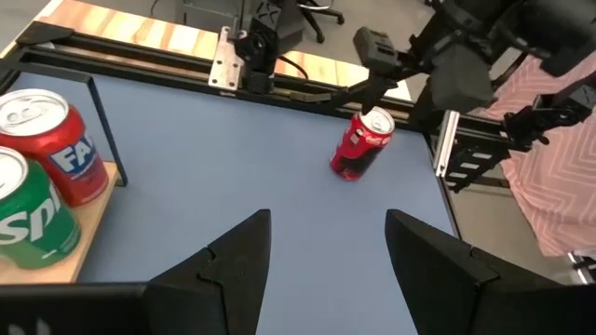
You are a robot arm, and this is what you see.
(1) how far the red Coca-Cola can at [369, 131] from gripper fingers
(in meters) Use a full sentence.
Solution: Right now, the red Coca-Cola can at [369, 131] is 0.343 m from the gripper tips.
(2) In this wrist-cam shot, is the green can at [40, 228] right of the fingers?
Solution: no
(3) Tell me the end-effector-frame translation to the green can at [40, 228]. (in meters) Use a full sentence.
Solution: Move the gripper 0.226 m left, 0.074 m down and 0.117 m forward.
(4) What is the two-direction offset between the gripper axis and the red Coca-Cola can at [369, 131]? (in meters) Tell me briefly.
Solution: Move 0.087 m right and 0.041 m down.
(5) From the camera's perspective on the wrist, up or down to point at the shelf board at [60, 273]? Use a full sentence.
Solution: From the wrist cam's viewpoint, getting the tool on the shelf board means going down.
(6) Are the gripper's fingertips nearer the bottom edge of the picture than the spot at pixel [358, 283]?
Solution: No.
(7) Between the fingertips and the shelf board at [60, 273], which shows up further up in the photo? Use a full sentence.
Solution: In the photo, the fingertips appear further up.
